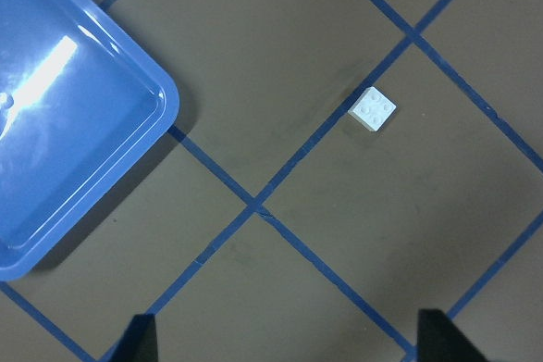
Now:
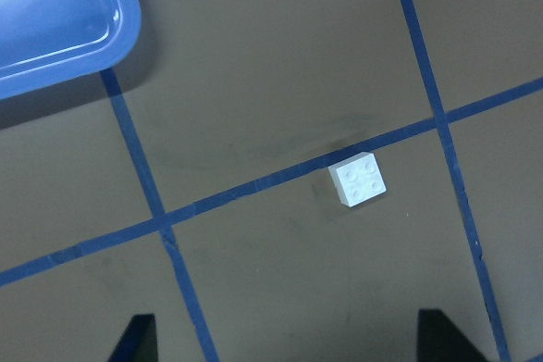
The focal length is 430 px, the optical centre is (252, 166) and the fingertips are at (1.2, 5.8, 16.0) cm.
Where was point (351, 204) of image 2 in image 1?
[376, 129]
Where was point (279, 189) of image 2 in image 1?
[321, 144]
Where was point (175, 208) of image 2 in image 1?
[258, 192]
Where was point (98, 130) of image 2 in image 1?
[183, 166]
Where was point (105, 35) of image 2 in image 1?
[157, 105]
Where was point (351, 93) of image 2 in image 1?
[336, 52]
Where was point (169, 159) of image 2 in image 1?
[237, 162]
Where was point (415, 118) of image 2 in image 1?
[392, 43]
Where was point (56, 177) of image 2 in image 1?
[174, 209]
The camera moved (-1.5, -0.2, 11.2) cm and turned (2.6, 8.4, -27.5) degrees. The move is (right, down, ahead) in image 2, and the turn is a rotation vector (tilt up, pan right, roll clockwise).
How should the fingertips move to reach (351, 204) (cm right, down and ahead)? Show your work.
In image 1: (376, 129)
Lens distortion: small
Without the rotation = (376, 129) rotated by (-2.6, -8.4, 27.5) degrees = (311, 194)
Shift in x = 311 - 351 = -40 px
Pixels from centre = 311 - 252 = 59 px
Depth = (focal length * move right - pixels from centre * move ahead) / shift = (430 * (-1.5) - 59 * 11.2) / (-40) = (-645 - 660.8) / (-40) = -1305.8 / (-40) = 32.6 cm
Right of the camera = (x - centre x) * depth / focal length = (351 - 252) * 32.6 / 430 = 7.5 cm
Down from the camera = (y - centre y) * depth / focal length = (204 - 166) * 32.6 / 430 = 2.9 cm
From the fingertips = (right, down, depth) - fingertips = (7.5, 2.9, 32.6) - (1.2, 5.8, 16.0) = (6.3, -2.9, 16.6) cm
Between the fingers? no
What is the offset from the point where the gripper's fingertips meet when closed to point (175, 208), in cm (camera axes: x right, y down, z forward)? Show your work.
In image 1: (258, 192)
Lens distortion: small, but the point shifts too little to triangulate reliably
Estimated depth ≈ 32.5 cm
Right of the camera = (x - centre x) * depth / focal length = (175 - 252) * 32.5 / 430 = -5.8 cm
Down from the camera = (y - centre y) * depth / focal length = (208 - 166) * 32.5 / 430 = 3.2 cm
From the fingertips = (right, down, depth) - fingertips = (-5.8, 3.2, 32.5) - (1.2, 5.8, 16.0) = (-7.0, -2.6, 16.5) cm
Between the fingers? no
